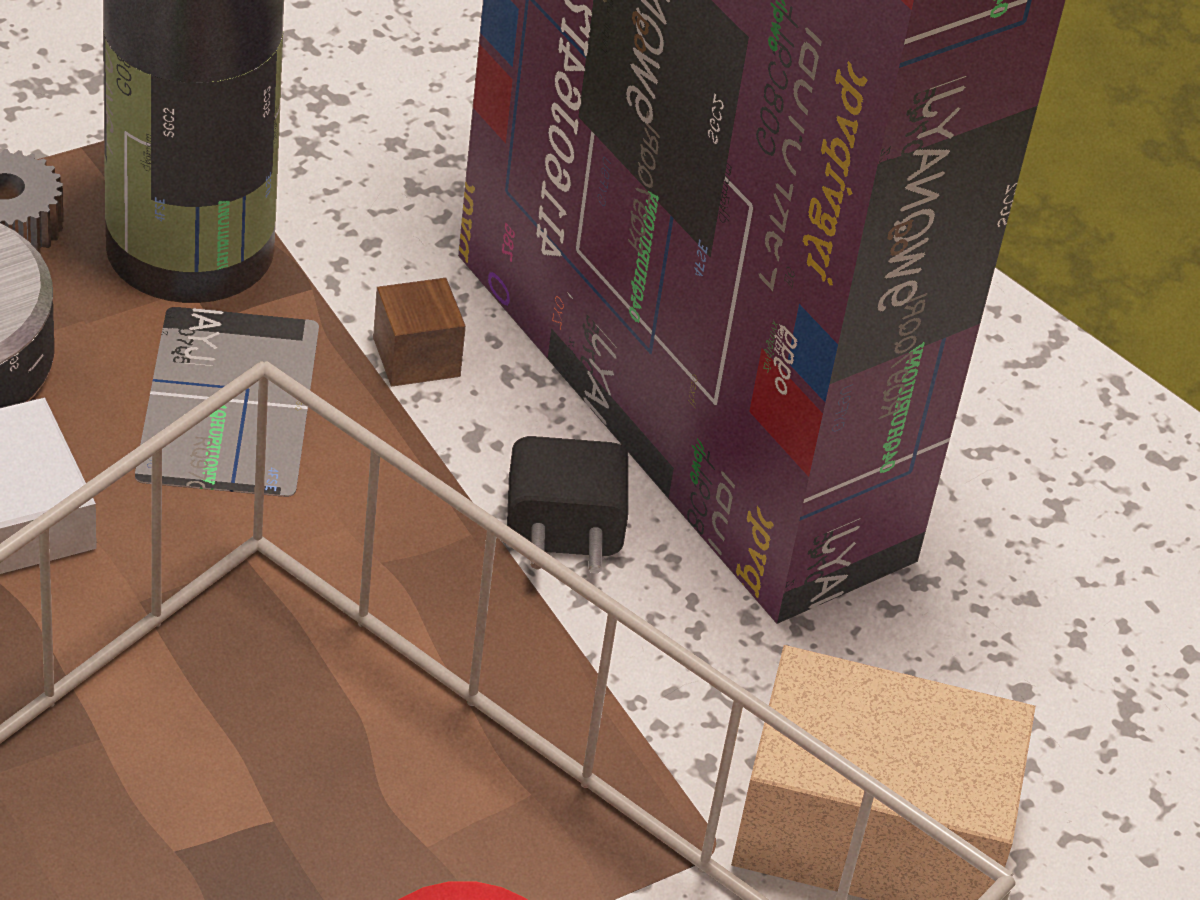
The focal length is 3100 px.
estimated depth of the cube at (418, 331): 106.5 centimeters.
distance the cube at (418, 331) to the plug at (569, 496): 9.1 centimeters.
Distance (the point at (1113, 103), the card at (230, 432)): 143.9 centimeters.
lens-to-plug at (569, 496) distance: 101.6 centimeters.
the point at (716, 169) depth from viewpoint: 95.5 centimeters.
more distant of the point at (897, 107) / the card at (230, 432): The card at (230, 432).
